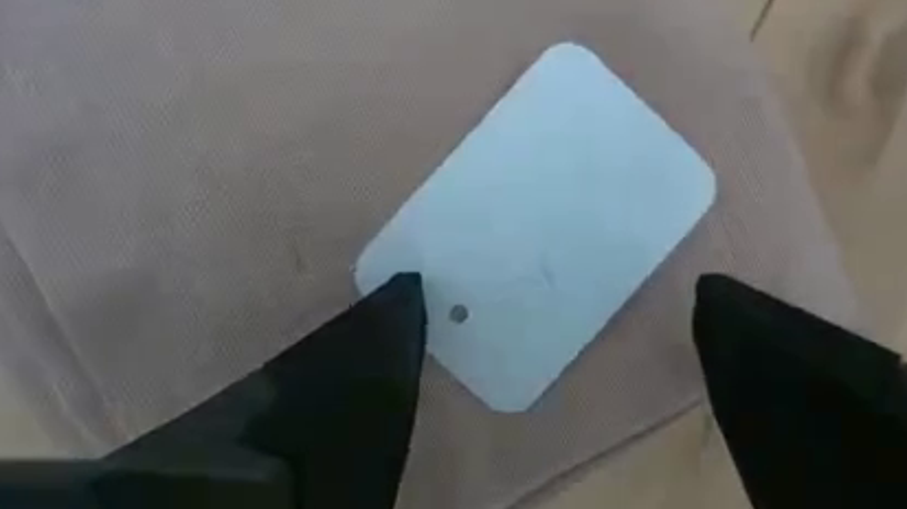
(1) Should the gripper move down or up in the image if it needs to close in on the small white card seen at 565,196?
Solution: Up.
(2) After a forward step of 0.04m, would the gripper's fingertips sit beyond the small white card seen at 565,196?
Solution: Yes.
